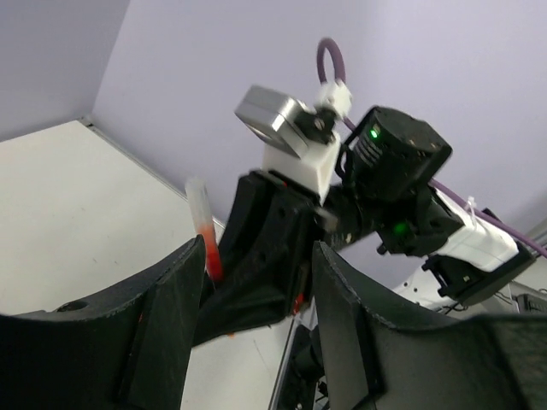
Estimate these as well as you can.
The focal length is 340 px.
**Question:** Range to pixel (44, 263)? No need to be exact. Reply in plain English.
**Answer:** Along the camera's viewing axis, pixel (44, 263) is 53 cm out.

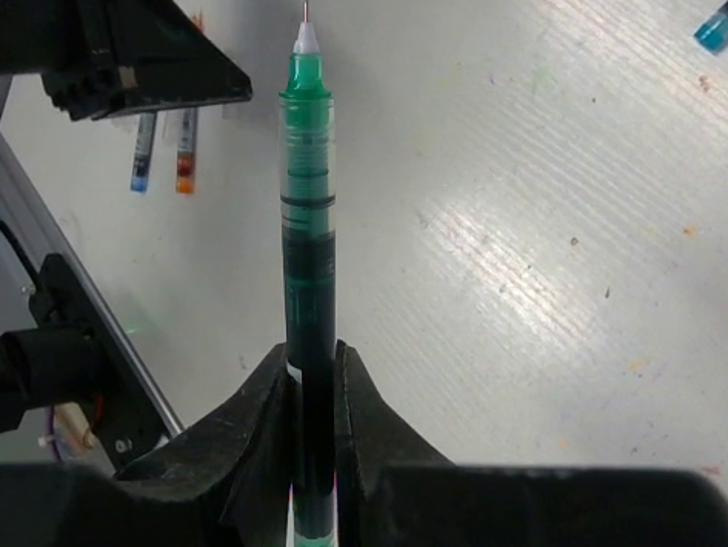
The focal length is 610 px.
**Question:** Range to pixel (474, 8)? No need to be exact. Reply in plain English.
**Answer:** Along the camera's viewing axis, pixel (474, 8) is 29 cm out.

